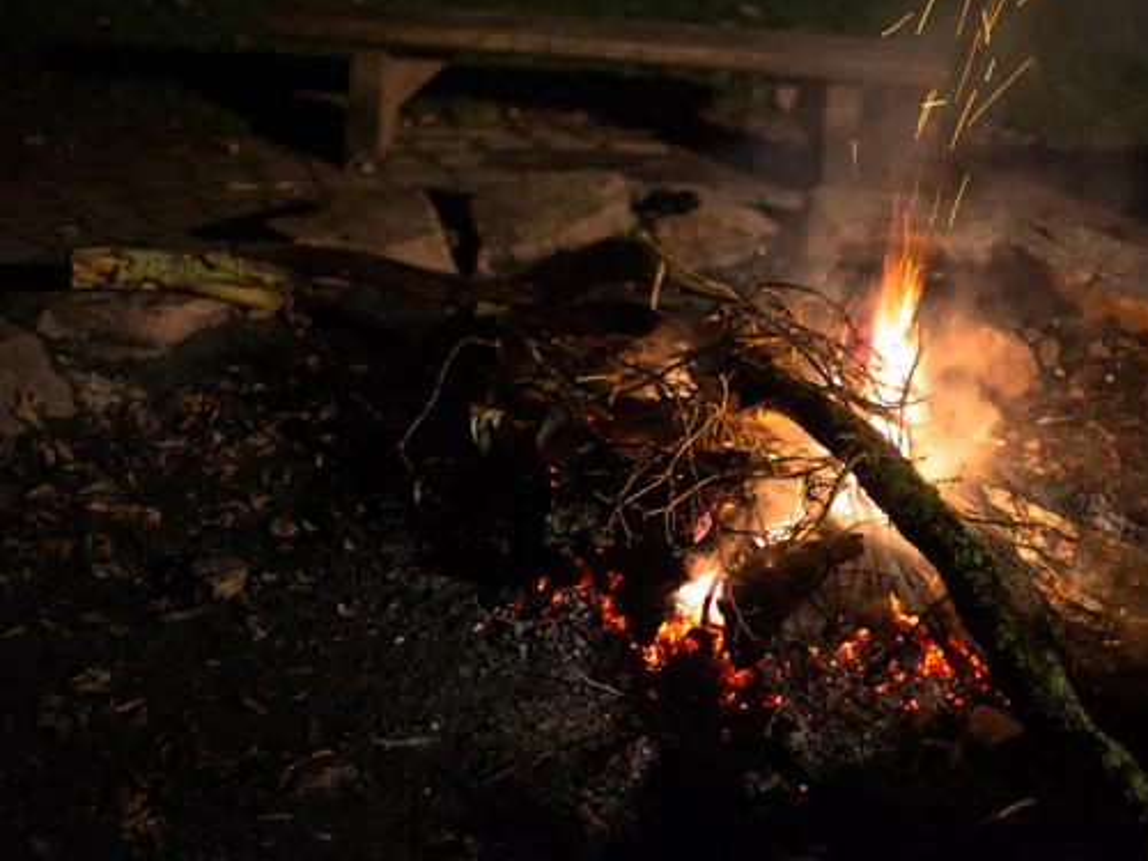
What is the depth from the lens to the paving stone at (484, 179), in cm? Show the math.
Opposite edges: (455, 182), (522, 174)
Real span across the view ≈ 38.1 cm
Apparent span = sqrt((522 - 455)^2 + (182 - 174)^2) = 67 px
Focal length ≈ 1170 px
Depth = focal length * real span / apparent span = 1170 * 38.1 / 67 = 665.3 cm
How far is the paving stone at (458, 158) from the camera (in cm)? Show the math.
Opposite edges: (434, 156), (485, 156)
Real span across the view ≈ 29.5 cm
Apparent span = 485 - 434 = 51 px
Depth = focal length * real span / apparent span = 1170 * 29.5 / 51 = 676.8 cm
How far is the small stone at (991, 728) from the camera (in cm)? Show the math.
Opposite edges: (971, 711), (1015, 738)
Real span across the view ≈ 14.7 cm
Apparent span = sqrt((1015 - 971)^2 + (738 - 711)^2) = 52 px
Depth = focal length * real span / apparent span = 1170 * 14.7 / 52 = 330.8 cm
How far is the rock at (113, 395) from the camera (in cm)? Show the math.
Opposite edges: (74, 391), (149, 396)
Real span across the view ≈ 27.9 cm
Apparent span = sqrt((149 - 74)^2 + (396 - 391)^2) = 75 px
Depth = focal length * real span / apparent span = 1170 * 27.9 / 75 = 435.2 cm
